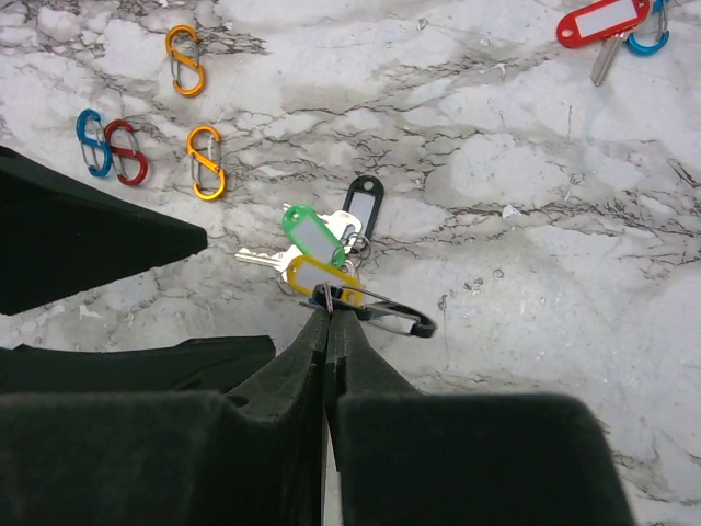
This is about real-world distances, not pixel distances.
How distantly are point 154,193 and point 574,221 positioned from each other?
0.861ft

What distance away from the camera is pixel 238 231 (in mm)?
273

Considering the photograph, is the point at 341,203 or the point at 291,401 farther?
the point at 341,203

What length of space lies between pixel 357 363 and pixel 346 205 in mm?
178

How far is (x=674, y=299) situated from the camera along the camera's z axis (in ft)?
0.764

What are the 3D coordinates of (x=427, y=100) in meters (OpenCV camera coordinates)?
(0.047, -0.102, 0.266)

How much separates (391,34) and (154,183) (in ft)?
0.601

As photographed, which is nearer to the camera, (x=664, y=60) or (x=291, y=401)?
(x=291, y=401)

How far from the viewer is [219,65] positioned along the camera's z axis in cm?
29.0

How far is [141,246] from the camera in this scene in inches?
6.38

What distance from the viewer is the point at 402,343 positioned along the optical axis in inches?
9.85

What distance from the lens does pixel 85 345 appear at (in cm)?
27.9

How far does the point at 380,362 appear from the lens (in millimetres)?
96

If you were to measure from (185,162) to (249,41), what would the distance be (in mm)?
93

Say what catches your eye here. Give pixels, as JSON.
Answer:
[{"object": "keyring", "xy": [394, 318]}]

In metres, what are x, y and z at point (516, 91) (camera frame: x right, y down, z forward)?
(0.099, -0.105, 0.259)

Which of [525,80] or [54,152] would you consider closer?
[525,80]

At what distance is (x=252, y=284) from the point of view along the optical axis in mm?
268
